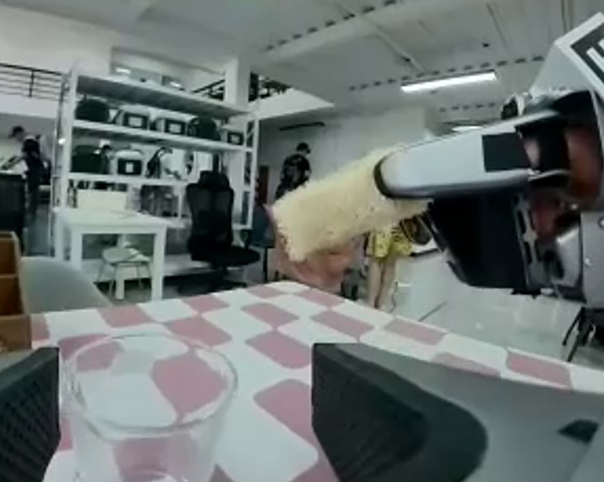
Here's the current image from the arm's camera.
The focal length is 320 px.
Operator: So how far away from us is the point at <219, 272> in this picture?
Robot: 2.97 m
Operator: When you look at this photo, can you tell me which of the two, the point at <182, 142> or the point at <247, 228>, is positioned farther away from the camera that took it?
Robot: The point at <247, 228>
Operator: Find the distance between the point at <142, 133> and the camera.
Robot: 2.31 m
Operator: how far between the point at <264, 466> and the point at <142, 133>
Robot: 2.69 m
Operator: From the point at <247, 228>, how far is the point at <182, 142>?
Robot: 1.12 m
